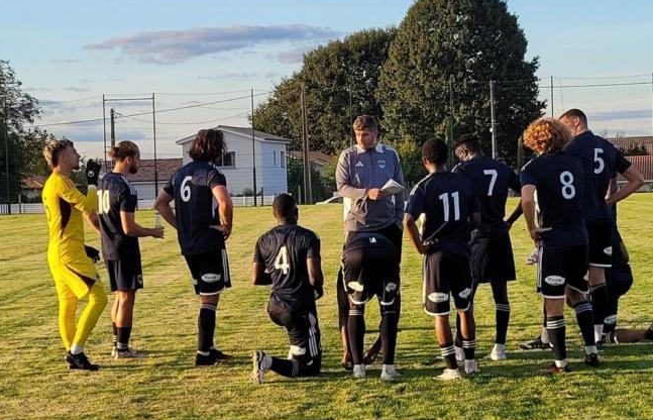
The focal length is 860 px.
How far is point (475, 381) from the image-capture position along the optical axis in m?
7.06

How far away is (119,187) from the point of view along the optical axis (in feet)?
26.9

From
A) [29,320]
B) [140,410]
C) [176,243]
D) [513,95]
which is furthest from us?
[513,95]

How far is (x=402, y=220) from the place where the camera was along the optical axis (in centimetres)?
746

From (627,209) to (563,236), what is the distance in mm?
27572

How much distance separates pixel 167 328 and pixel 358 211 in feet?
12.5

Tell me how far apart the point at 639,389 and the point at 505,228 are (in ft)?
6.23

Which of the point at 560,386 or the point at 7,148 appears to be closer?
the point at 560,386

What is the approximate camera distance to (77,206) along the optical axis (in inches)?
307

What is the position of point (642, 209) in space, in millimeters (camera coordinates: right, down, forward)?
(11870, -19, 32196)

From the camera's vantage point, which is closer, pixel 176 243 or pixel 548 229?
pixel 548 229

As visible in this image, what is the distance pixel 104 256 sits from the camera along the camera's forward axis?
8.41 metres

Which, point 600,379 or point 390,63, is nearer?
point 600,379

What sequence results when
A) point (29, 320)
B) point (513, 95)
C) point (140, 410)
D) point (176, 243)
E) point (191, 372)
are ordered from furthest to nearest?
point (513, 95), point (176, 243), point (29, 320), point (191, 372), point (140, 410)

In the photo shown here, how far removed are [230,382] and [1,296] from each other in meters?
7.60

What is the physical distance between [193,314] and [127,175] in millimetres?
3227

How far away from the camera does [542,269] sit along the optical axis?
7184 millimetres

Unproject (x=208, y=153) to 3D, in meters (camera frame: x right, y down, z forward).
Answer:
(-1.06, -0.51, 7.76)

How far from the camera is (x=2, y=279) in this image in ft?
52.9

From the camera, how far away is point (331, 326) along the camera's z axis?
996 centimetres

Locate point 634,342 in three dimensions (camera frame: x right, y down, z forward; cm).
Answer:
(300, 129, 834)

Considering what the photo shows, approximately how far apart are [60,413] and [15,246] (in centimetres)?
1952

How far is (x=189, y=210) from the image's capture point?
306 inches
